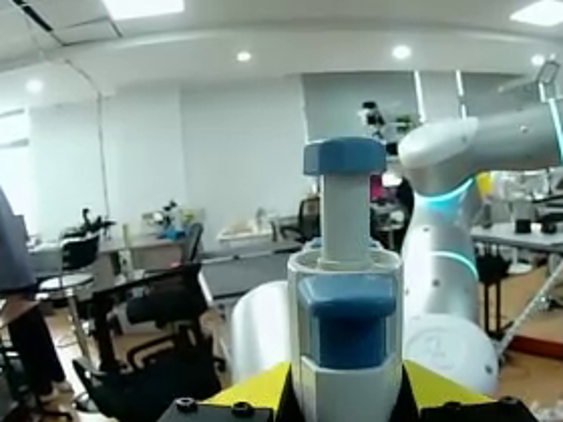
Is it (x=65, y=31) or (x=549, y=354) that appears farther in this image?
(x=65, y=31)

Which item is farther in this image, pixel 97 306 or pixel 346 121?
pixel 346 121

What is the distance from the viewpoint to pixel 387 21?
3.82 metres

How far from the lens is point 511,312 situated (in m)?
2.92

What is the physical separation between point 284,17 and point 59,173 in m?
3.24

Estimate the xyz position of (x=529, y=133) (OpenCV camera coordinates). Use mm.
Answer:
(335, -107, 504)

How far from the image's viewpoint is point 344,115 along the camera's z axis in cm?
551.6

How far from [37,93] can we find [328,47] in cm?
334.0

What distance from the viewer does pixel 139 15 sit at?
2934 millimetres

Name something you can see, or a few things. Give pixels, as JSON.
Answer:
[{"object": "pipette", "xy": [348, 366]}]

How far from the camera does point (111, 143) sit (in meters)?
4.85

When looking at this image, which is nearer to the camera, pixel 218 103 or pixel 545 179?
pixel 545 179

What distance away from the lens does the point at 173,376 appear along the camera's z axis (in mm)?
1489

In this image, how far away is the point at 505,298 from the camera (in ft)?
10.72

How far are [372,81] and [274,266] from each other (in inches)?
163.99

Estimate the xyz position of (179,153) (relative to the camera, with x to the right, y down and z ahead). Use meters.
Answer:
(-1.228, -0.677, 5.003)

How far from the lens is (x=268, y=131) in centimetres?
526.7

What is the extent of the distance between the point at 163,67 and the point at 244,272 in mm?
3033
